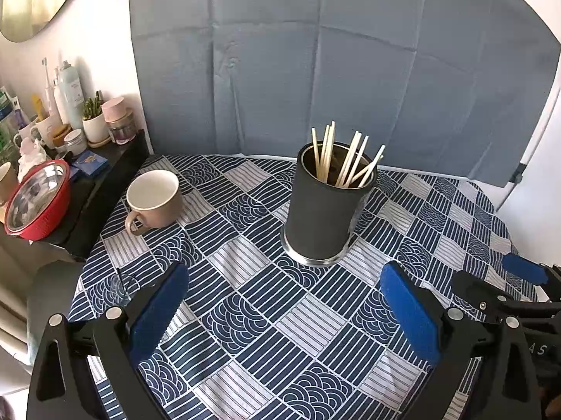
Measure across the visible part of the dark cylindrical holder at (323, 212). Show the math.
True span ≈ 19.5 cm
Edge pixels: (316, 265), (341, 143)
Apparent span = √((341 - 316)² + (265 - 143)²) = 125 px
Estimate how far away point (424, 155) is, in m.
0.551
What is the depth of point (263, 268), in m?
0.362
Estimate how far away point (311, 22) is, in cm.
35.0
